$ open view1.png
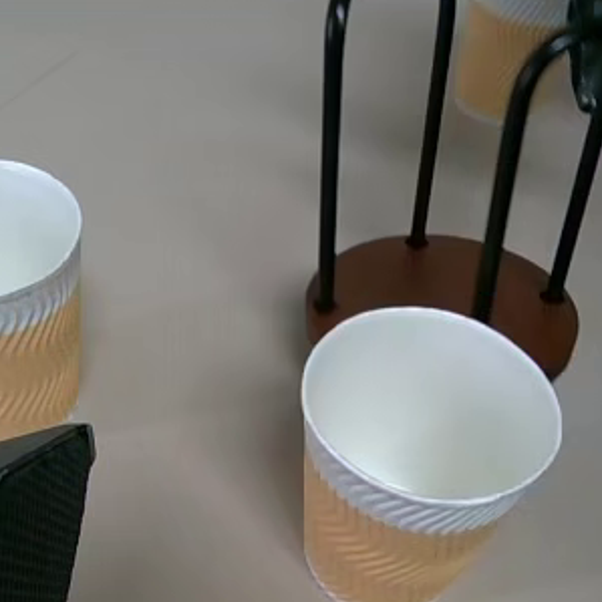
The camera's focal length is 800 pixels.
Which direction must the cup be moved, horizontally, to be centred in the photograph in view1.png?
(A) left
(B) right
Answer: (A)
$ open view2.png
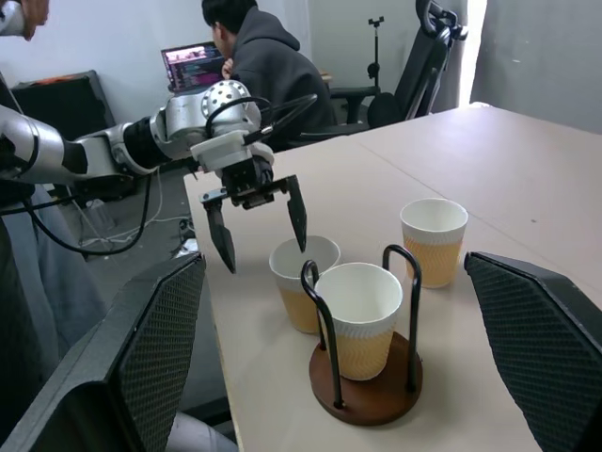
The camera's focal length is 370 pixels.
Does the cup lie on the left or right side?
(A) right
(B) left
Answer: (A)
